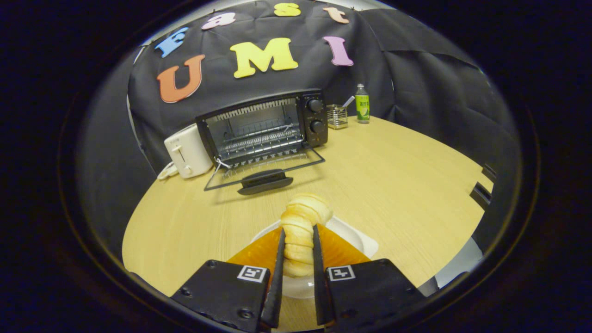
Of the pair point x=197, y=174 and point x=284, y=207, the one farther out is point x=197, y=174.
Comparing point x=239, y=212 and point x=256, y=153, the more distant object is point x=256, y=153.
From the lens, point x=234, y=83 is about 57.9 centimetres away.
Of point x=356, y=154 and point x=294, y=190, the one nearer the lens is point x=294, y=190.
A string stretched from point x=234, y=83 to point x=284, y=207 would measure 73.4 centimetres.
